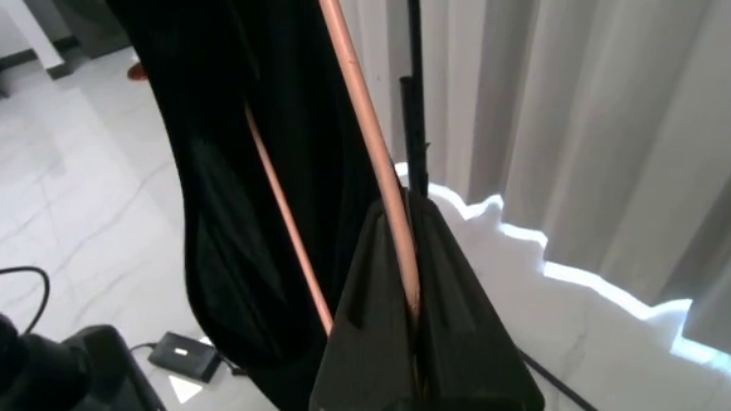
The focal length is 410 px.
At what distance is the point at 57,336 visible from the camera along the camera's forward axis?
1301 millimetres

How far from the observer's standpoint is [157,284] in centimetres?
139.1

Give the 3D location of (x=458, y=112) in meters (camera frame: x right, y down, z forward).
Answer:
(0.297, -0.299, 1.312)

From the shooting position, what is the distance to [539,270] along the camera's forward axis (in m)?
1.274

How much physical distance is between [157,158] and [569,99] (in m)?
1.778

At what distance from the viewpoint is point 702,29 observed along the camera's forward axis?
2.441ft

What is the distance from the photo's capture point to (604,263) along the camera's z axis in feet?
3.912

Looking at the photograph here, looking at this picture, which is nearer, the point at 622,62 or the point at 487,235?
the point at 622,62

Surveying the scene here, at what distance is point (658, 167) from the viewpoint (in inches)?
36.45

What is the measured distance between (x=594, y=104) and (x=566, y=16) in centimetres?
21.3

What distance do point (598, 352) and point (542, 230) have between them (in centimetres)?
41.4

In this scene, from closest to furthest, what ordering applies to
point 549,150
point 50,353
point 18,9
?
point 50,353 → point 549,150 → point 18,9

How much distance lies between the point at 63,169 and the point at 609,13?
235.8cm

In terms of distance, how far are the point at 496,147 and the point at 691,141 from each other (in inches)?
21.43

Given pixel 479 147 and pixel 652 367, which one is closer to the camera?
pixel 652 367

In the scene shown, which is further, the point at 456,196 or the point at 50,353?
the point at 456,196

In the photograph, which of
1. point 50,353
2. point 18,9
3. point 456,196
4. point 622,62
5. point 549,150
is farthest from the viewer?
point 18,9

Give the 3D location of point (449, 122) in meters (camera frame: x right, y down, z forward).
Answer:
(0.283, -0.280, 1.379)

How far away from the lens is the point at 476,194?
1481 mm

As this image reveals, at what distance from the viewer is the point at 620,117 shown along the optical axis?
3.071 feet

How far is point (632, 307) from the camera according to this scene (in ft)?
3.764

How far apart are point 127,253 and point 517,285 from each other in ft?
4.577

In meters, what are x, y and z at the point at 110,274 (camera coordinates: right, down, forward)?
(-0.923, 0.250, 1.451)
